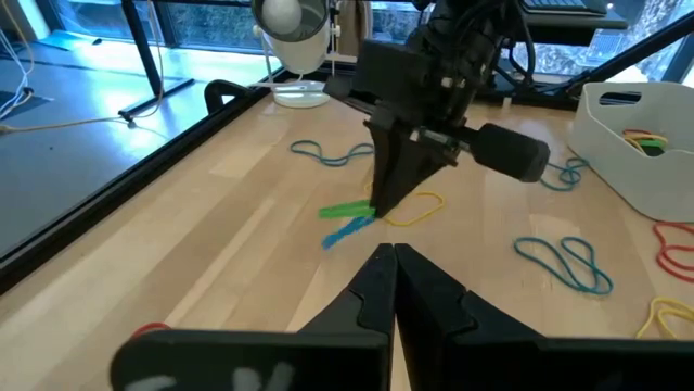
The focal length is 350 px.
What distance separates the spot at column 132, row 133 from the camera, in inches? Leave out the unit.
95.5

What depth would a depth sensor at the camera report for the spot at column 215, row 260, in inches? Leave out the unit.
12.6

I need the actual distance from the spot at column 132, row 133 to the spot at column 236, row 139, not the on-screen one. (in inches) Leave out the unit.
93.5

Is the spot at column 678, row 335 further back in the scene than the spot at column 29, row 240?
No.

